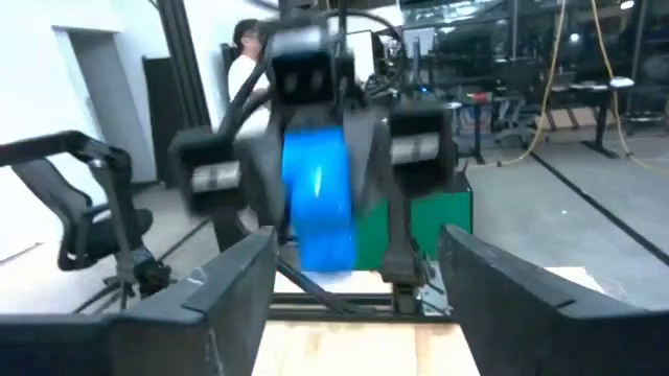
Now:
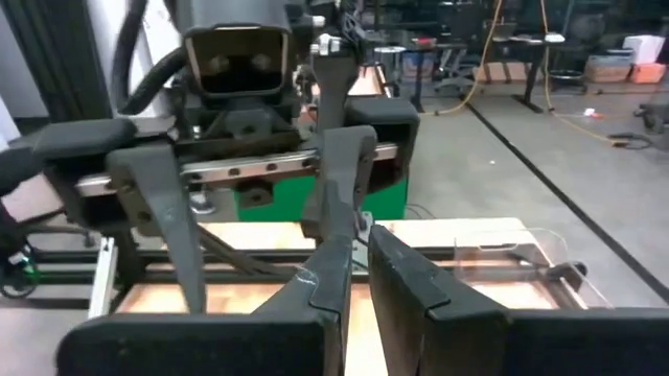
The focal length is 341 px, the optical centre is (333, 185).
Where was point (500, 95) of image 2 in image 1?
[567, 142]
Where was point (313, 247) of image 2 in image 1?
[389, 291]
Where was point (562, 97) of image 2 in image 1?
[641, 140]
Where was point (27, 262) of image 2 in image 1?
hidden
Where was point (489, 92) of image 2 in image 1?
[555, 140]
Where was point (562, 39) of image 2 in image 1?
[631, 82]
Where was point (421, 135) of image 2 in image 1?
[482, 184]
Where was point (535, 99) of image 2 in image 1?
[609, 144]
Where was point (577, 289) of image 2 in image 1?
hidden
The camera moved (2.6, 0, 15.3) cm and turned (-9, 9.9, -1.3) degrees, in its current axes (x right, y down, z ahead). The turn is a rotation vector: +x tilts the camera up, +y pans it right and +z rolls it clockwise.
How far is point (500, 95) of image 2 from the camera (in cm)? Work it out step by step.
In image 1: (567, 142)
Lens distortion: small
Corrected for the turn = (567, 142) rotated by (9, -9.9, 1.3) degrees = (496, 97)
Parallax in x = 496 - 500 = -4 px, too small to triangulate
Depth ≈ 466.9 cm
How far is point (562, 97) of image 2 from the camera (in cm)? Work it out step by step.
In image 1: (641, 140)
Lens distortion: small
Corrected for the turn = (641, 140) rotated by (9, -9.9, 1.3) degrees = (556, 99)
Parallax in x = 556 - 562 = -6 px, too small to triangulate
Depth ≈ 444.6 cm
